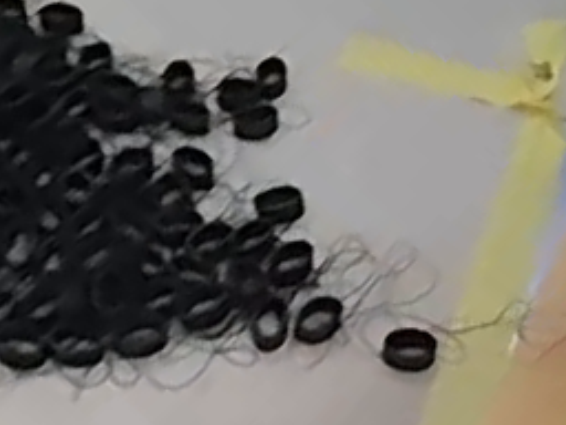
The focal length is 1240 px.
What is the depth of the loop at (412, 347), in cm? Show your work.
Endpoints: (381, 349), (437, 349)
Real span ≈ 2.2 cm
Span in pixels = 437 - 381 = 56 px
Depth = focal length · real span / span in pixels = 1240 · 2.2 / 56 = 48.7 cm
